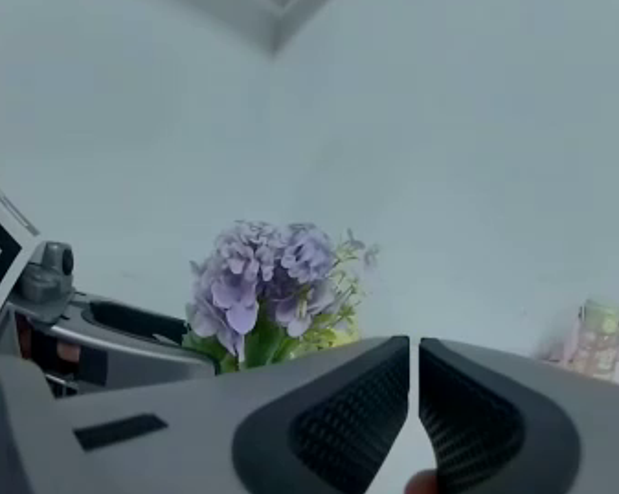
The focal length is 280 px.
Question: Is pixel (342, 421) or pixel (531, 10) the nearer one?
Answer: Pixel (342, 421).

Question: For this image, is pixel (603, 318) less than 10cm away from the camera? Yes or no?
Answer: No.

Question: Need depth of pixel (502, 15) from the camera.
Answer: 39.1cm.

Question: Camera distance of pixel (421, 157)?
Answer: 56.3cm.

Question: Pixel (502, 15) and pixel (305, 219): distance?
Answer: 72.7cm.

Question: Pixel (305, 219): more than 44cm from the lens or not? Yes or no?
Answer: Yes.

